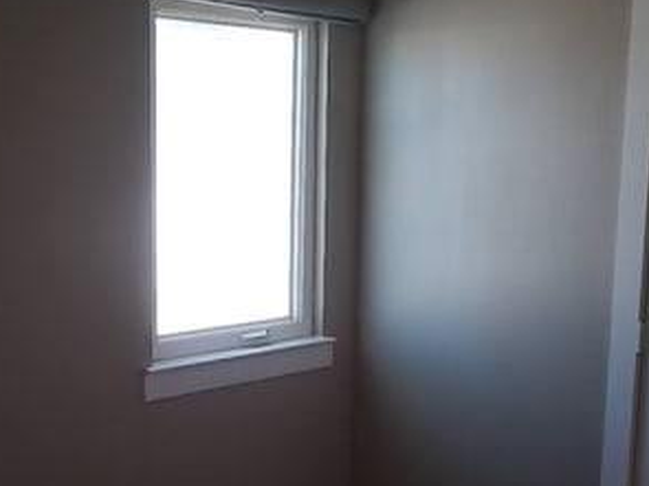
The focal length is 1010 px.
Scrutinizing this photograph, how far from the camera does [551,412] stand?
9.65ft

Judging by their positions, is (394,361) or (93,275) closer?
(93,275)

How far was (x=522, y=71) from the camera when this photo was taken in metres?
2.94

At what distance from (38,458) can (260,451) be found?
0.79 metres

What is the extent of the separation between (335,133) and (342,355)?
769mm

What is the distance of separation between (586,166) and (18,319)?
1591 mm

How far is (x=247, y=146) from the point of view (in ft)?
10.7

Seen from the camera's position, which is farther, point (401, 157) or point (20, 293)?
point (401, 157)

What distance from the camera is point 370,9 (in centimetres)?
338

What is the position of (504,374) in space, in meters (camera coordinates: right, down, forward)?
(0.55, 0.40, 3.06)

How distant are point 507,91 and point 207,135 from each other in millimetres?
915

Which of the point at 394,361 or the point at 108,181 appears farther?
the point at 394,361

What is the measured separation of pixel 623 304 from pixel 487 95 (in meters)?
0.77

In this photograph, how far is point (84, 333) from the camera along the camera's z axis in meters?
2.84

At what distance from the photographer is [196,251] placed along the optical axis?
3161 mm

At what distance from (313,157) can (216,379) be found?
2.65ft

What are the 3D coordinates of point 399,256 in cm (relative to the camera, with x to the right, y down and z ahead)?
(25, 4, 337)

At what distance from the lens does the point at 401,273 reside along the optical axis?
11.1ft

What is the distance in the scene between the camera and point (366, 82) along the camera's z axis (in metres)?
3.43

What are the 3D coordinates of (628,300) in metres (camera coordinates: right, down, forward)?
(0.81, 0.15, 2.69)

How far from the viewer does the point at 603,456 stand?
2.80m
